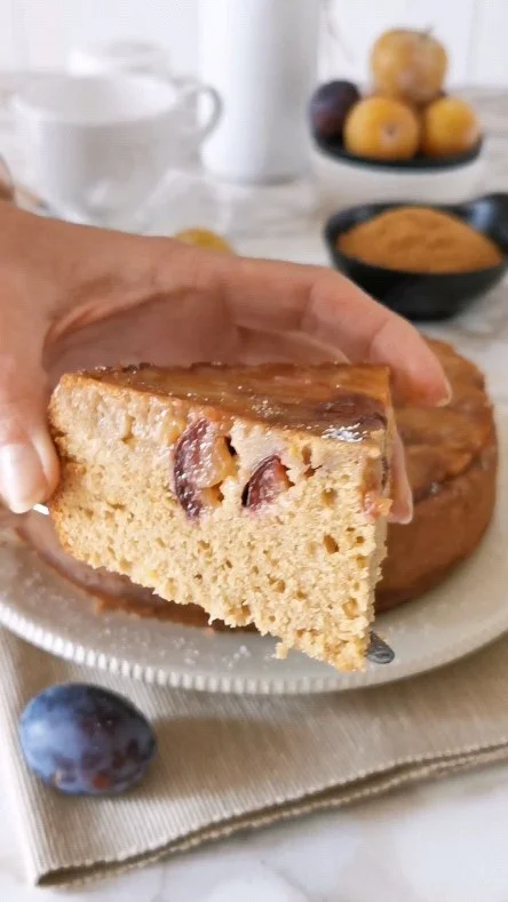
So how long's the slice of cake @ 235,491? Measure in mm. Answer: 120 millimetres
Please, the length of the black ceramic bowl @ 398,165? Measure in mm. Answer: 88 millimetres
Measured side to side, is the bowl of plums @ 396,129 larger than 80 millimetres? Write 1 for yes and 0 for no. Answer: 1
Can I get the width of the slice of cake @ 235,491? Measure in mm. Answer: 85 millimetres
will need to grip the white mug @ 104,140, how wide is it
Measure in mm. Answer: 105 millimetres
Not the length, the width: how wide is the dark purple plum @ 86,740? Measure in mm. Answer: 47 millimetres
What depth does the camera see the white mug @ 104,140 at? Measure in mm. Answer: 746 millimetres
